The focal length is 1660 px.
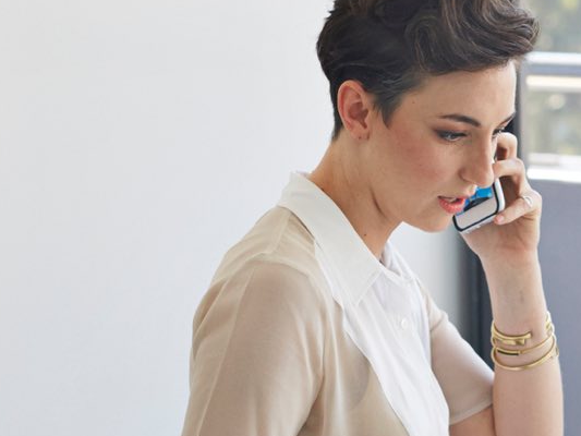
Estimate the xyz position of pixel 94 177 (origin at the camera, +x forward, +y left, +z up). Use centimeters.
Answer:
(246, 28, 6)

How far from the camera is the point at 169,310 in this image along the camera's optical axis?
104 inches

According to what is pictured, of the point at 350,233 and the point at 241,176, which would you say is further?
the point at 241,176

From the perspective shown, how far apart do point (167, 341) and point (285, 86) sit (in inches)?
19.2

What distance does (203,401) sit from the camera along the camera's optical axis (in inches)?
58.5

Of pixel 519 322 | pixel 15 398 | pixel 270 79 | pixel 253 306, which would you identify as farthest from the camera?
pixel 270 79

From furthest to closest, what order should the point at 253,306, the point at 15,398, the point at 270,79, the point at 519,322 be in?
the point at 270,79 → the point at 15,398 → the point at 519,322 → the point at 253,306

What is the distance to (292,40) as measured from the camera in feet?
9.30

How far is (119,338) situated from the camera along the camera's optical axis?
2539mm

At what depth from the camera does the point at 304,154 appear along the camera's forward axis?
2.89 meters

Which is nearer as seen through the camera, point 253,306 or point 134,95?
point 253,306

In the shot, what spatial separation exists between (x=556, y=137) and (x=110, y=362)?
43.5 inches

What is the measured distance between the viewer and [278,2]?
2.79 meters

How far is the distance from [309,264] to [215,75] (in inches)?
44.9

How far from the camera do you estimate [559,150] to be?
3224mm

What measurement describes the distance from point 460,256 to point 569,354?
0.30 meters

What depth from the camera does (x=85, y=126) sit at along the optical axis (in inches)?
95.6

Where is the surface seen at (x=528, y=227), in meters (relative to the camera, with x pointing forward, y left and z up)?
(1.90, -0.27, -0.01)

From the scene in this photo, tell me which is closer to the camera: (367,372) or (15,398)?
(367,372)

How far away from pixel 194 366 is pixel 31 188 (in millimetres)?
889

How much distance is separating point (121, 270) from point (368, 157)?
3.09 feet

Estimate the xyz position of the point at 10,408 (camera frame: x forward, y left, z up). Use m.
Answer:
(2.35, 0.38, -0.26)

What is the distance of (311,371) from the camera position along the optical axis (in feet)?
5.01
